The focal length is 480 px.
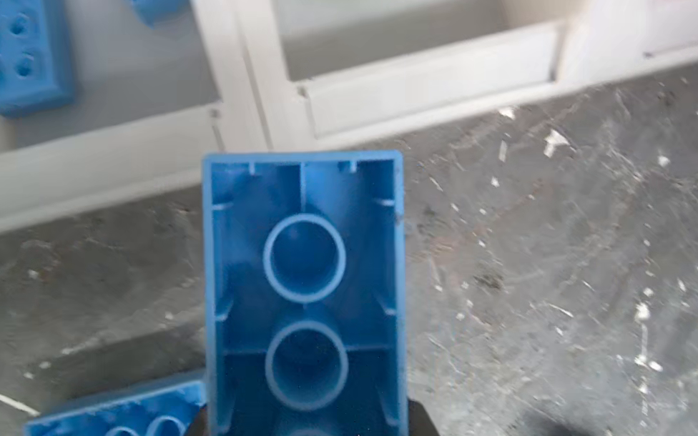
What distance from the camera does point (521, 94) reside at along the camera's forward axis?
0.176 m

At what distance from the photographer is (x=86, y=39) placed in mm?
194

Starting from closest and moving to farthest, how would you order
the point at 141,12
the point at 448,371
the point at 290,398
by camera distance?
the point at 290,398 < the point at 141,12 < the point at 448,371

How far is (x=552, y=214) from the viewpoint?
210 millimetres

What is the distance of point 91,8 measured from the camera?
195mm

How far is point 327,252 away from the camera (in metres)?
0.083

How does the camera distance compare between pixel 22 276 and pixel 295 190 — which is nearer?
pixel 295 190

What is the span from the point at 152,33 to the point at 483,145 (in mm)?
150

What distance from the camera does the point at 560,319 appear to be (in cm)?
20.8

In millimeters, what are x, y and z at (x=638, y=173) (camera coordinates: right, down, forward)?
(122, -19, 213)

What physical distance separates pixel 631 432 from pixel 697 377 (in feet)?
0.113

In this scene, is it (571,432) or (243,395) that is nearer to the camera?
(243,395)

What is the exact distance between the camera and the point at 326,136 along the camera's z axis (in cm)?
16.9

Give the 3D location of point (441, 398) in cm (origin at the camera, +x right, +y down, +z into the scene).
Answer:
(3.6, 6.5, 20.3)

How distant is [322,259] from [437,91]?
105 mm

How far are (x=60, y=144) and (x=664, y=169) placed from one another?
0.779ft

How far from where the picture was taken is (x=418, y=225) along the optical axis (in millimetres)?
205

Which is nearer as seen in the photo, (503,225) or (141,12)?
(141,12)

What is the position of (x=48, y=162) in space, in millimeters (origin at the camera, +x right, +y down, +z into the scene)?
(-101, -18, 153)

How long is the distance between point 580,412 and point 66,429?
0.195 meters

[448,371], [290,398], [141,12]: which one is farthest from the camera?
[448,371]

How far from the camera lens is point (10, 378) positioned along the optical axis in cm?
19.1
